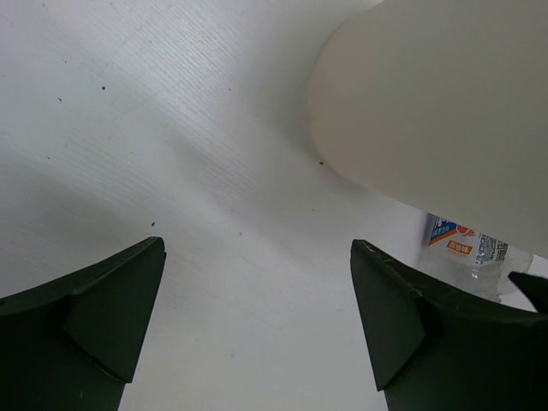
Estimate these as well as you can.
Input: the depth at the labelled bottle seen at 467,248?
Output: Roughly 34.3 centimetres.
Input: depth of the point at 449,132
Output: Roughly 16.2 centimetres.
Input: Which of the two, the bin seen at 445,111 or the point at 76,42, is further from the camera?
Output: Farther: the point at 76,42
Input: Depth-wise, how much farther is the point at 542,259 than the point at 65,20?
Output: My estimate is 28.8 centimetres.
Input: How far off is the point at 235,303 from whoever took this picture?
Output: Roughly 31.3 centimetres from the viewpoint.
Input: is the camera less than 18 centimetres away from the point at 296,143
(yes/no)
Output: no
